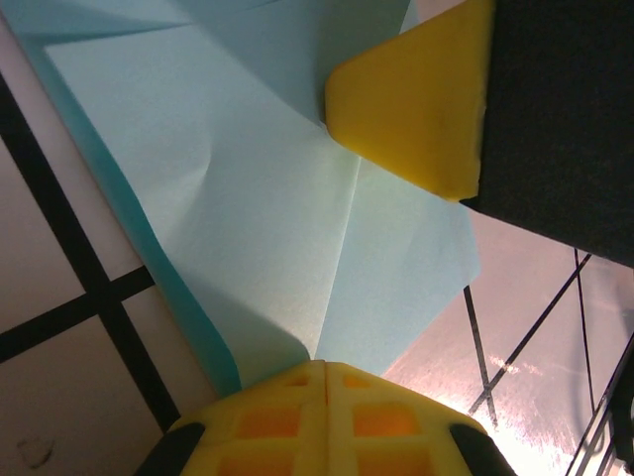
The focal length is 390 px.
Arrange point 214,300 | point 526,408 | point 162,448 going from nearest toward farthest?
point 162,448
point 214,300
point 526,408

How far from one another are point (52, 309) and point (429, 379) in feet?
0.351

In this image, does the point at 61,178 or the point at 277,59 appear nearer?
the point at 61,178

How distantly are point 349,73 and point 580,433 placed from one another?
0.809 ft

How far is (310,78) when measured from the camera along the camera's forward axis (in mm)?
90

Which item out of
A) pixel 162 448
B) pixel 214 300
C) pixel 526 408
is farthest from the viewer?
pixel 526 408

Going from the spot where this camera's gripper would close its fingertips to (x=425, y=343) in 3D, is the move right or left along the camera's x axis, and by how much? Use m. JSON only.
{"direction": "right", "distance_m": 0.034}

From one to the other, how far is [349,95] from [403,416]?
64mm

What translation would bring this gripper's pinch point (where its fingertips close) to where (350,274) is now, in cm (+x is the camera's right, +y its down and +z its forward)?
(0.8, -2.5, 0.8)

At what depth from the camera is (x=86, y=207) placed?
2.50 inches

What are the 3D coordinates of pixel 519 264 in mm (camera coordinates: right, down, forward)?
(85, 10, 162)

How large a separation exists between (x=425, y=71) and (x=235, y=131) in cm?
3.8

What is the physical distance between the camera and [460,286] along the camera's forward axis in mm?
135

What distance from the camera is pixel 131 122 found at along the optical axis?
67 millimetres

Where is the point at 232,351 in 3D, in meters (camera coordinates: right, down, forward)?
(-0.017, 0.023, 0.081)

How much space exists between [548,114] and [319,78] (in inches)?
1.98

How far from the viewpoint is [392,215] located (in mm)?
111

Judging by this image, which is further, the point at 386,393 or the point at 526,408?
the point at 526,408

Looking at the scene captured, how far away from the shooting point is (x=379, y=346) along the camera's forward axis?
110 millimetres

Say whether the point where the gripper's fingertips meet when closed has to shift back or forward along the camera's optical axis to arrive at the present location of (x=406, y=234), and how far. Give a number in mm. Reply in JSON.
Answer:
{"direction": "forward", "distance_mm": 21}

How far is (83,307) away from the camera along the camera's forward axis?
64 mm

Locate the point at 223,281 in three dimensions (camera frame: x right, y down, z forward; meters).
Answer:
(-0.019, 0.008, 0.079)

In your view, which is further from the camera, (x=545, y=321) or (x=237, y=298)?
(x=545, y=321)

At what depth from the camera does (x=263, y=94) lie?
3.26 inches

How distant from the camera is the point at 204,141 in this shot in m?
0.075

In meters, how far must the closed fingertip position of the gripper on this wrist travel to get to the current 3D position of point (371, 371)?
0.021

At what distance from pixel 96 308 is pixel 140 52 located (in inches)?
1.75
